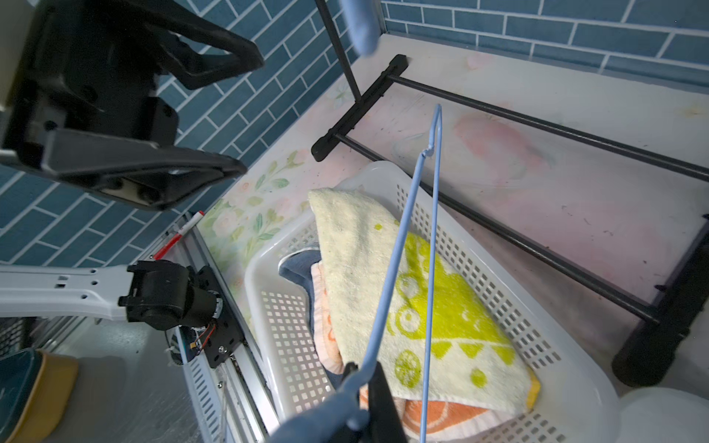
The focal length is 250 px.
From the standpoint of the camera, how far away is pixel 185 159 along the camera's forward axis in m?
0.135

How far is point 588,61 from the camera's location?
446mm

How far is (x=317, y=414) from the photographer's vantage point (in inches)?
2.63

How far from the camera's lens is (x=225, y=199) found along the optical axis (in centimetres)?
63.2

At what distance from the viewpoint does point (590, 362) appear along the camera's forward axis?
0.195 metres

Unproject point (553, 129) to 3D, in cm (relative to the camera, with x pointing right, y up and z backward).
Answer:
(31.3, 15.0, -39.8)

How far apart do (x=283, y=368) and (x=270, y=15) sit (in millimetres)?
683

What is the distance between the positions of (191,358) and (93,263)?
375 mm

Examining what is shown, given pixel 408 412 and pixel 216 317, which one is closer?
pixel 408 412

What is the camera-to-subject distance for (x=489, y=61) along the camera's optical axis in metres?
0.523

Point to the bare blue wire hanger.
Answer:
(402, 230)

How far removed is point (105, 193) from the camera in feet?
0.444

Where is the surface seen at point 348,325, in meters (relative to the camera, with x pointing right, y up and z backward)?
(-0.011, -0.100, -0.279)

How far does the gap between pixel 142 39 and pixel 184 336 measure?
48.8 cm

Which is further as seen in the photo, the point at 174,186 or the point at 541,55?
the point at 541,55

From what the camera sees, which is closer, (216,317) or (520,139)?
(520,139)

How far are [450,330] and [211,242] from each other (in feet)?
1.791

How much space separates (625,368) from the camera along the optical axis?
0.816 feet
